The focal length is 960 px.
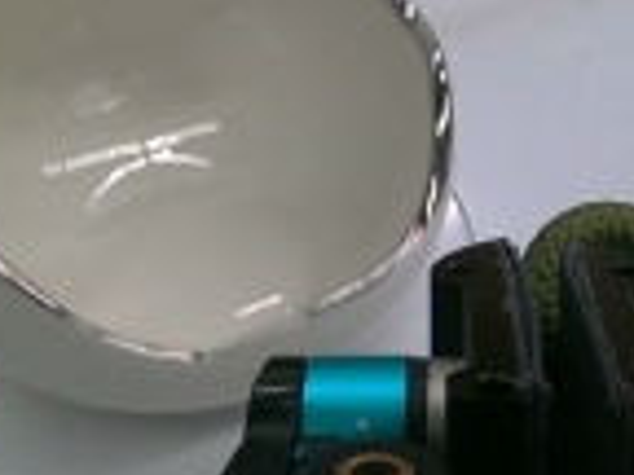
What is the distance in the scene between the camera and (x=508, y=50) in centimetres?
37.8

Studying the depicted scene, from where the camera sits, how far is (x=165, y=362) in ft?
0.661

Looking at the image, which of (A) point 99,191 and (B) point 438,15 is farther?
(B) point 438,15

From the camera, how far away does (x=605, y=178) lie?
33.2 centimetres

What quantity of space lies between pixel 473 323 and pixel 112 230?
19.8cm

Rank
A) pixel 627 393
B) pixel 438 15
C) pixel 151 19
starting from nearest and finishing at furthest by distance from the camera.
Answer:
pixel 627 393 < pixel 151 19 < pixel 438 15

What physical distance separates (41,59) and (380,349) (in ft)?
0.374

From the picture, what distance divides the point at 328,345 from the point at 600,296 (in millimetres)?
130

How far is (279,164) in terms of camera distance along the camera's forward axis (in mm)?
273

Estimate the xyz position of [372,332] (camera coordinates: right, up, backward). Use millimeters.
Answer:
(16, -27, -267)

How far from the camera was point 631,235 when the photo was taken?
0.364ft

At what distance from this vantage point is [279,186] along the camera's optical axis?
0.901 ft

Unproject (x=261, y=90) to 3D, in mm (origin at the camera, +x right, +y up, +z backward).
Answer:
(-14, 40, -268)

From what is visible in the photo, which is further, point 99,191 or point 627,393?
point 99,191

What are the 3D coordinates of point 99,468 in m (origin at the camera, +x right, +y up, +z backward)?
(-0.053, -0.058, -0.246)

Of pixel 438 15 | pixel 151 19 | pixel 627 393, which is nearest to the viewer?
pixel 627 393

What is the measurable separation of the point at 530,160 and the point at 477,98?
36mm

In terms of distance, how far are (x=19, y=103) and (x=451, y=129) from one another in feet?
0.345

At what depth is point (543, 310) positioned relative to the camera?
0.103m

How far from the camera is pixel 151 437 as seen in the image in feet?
0.822

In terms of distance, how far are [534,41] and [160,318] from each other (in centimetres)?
20.2

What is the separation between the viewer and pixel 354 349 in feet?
0.862
